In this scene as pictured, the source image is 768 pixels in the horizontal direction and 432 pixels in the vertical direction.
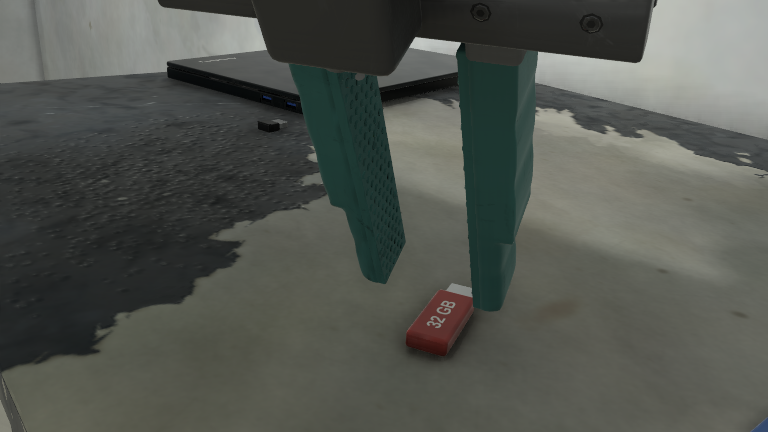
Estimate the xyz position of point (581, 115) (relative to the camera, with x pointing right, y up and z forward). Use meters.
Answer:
(0.202, 0.103, 0.686)

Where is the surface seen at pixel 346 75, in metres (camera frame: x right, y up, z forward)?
(-0.011, 0.042, 0.202)

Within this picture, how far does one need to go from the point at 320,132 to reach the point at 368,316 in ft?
0.355

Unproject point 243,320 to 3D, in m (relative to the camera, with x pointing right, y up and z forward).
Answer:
(-0.060, -0.045, 0.289)

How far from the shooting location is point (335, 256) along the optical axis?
351mm

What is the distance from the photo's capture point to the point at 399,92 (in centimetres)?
69.5

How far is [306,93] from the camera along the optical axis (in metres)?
0.207

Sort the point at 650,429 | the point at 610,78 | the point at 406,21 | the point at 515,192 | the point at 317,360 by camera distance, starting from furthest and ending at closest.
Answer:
1. the point at 610,78
2. the point at 317,360
3. the point at 650,429
4. the point at 515,192
5. the point at 406,21

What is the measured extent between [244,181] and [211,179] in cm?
2.2

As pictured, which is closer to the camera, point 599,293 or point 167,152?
point 599,293

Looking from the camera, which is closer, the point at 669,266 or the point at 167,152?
the point at 669,266

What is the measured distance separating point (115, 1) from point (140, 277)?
177.0 centimetres

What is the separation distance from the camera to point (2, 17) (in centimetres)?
250.0

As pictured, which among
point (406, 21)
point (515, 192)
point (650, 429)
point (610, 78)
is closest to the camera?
point (406, 21)

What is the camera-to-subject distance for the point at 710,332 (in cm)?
30.3

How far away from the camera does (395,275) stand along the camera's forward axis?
336 millimetres

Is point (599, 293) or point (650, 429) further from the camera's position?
point (599, 293)

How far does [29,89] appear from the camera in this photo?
648mm

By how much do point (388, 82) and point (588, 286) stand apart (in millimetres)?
400

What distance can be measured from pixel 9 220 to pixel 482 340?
0.872 ft

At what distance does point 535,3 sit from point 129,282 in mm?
240

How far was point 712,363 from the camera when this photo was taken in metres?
0.279

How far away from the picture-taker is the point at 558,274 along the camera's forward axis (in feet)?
1.140
